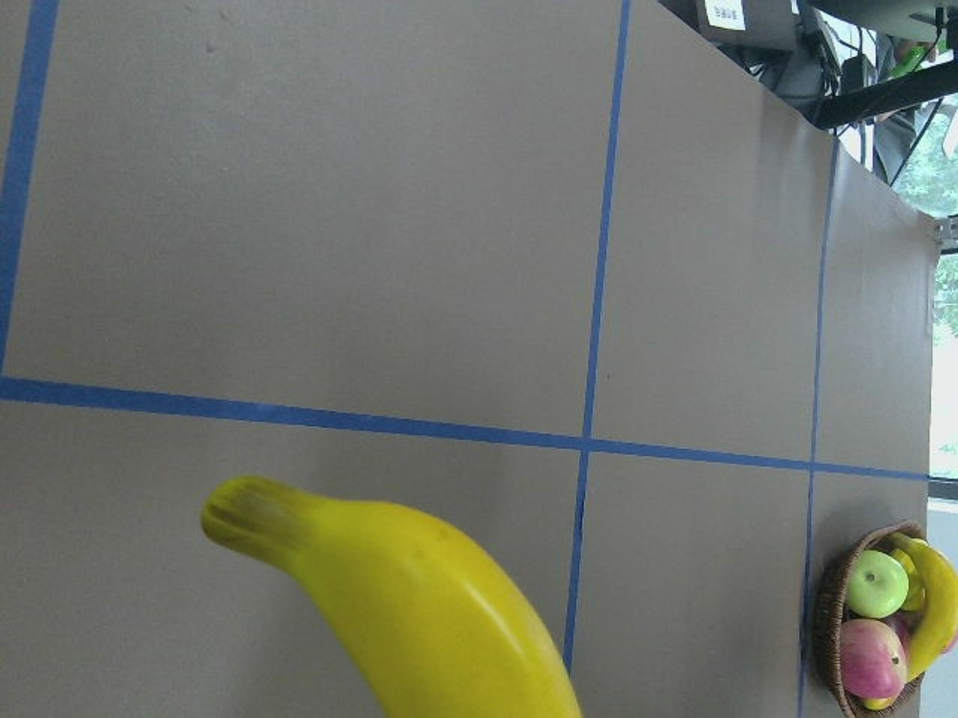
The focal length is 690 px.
Not the length, the width: how wide is the green apple at column 879, row 579?
a) 5.1 in
b) 2.5 in
c) 1.2 in
d) 10.6 in

b) 2.5 in

The banana at column 446, row 642 from the wicker basket at column 830, row 605, distance?
a) 30.4 in
b) 57.5 in

a) 30.4 in

So how far away from us is the wicker basket at column 830, row 605 in this picture?
a) 55.6 in
b) 101.5 in
c) 185.5 in
d) 30.4 in

d) 30.4 in

